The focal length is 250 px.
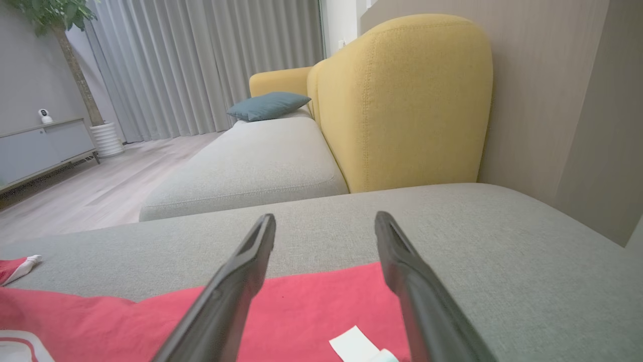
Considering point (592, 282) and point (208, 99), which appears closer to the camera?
point (592, 282)

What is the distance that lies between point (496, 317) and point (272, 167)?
0.596 meters

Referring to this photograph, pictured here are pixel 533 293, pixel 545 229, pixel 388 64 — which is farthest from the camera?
pixel 388 64

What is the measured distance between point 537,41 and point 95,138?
12.315 feet

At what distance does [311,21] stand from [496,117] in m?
3.460

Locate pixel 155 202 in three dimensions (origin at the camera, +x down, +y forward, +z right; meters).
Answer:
(0.004, 0.627, -0.424)

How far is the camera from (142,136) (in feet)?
11.667

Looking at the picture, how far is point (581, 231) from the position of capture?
0.318m

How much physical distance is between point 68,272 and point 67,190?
7.607 ft

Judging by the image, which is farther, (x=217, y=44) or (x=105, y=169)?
(x=217, y=44)

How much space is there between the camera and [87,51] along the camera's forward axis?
291.6cm

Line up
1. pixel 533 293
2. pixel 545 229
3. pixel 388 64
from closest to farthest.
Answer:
1. pixel 533 293
2. pixel 545 229
3. pixel 388 64

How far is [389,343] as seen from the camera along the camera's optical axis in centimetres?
18.5

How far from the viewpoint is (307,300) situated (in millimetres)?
235

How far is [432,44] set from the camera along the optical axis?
0.468m

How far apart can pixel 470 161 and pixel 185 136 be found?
3.940m

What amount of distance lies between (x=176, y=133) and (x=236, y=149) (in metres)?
3.369

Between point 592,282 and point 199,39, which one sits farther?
point 199,39

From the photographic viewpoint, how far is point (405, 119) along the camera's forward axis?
1.697ft

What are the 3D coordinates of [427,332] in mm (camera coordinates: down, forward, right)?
(33, 61, 26)

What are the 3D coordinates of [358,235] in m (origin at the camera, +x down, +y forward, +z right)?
(0.045, 0.328, 0.049)

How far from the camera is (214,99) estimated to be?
347.0 centimetres

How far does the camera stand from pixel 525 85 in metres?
0.467
